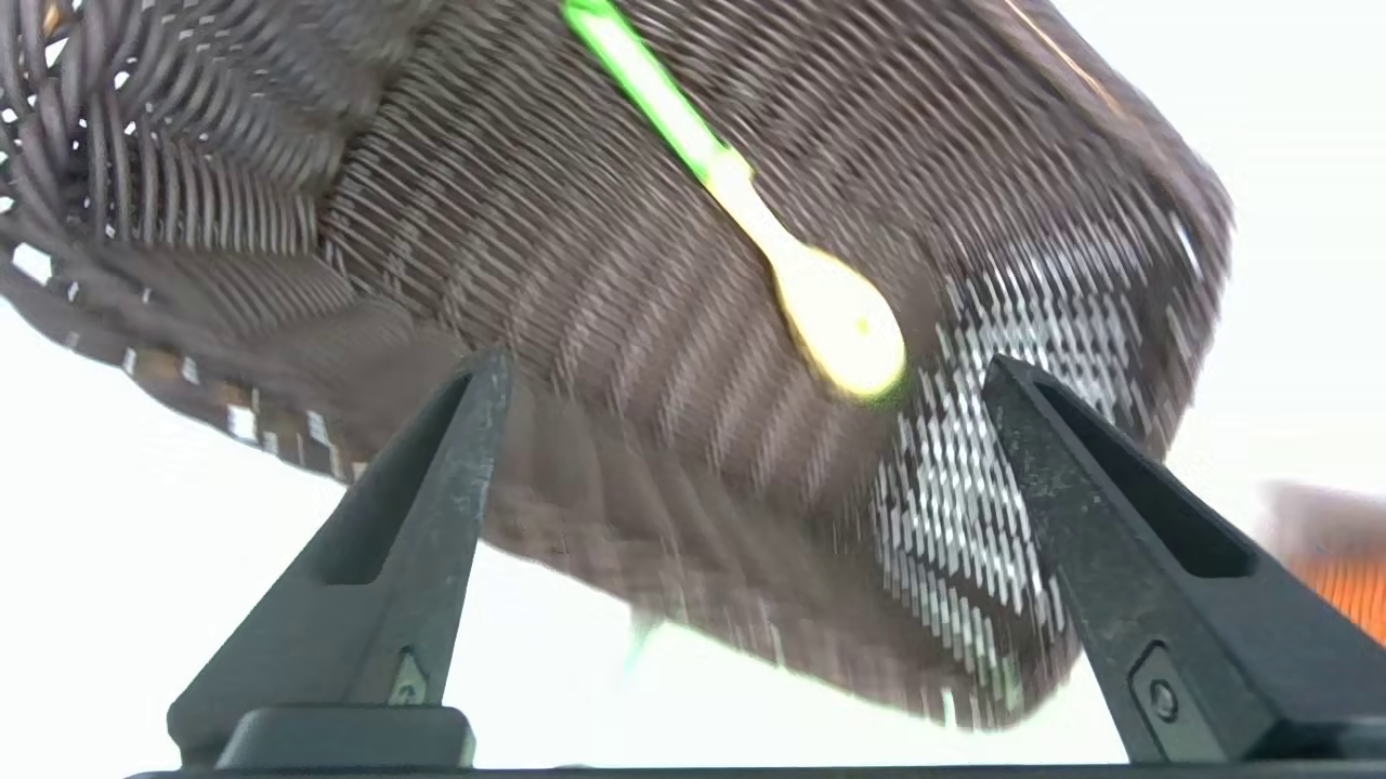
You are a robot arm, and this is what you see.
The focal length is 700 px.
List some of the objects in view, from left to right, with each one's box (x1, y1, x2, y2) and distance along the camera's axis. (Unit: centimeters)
brown wicker basket: [0, 0, 1230, 727]; 20.2 cm
green and yellow spoon: [564, 0, 906, 400]; 27.4 cm

